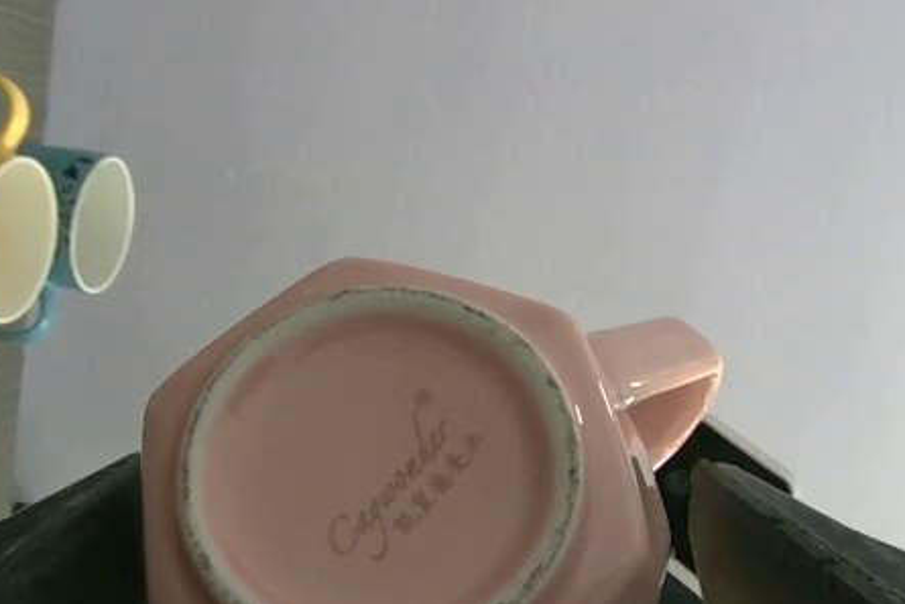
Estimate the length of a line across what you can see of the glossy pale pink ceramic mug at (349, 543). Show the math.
Physical size ≈ 6.3 cm
Endpoints: (145, 503), (654, 603)
Size in the image = √((654 - 145)² + (603 - 503)²) = 519 px
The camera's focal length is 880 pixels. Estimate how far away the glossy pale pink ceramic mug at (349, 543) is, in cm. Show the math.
Depth = focal length · physical size / size in the image = 880 · 6.3 / 519 = 10.7 cm
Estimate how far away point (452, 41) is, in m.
0.645
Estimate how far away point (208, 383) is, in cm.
10.9
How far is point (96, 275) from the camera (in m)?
0.525
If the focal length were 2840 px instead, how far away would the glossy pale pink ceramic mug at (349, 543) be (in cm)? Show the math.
Depth = focal length · physical size / size in the image = 2840 · 6.3 / 519 = 34.5 cm
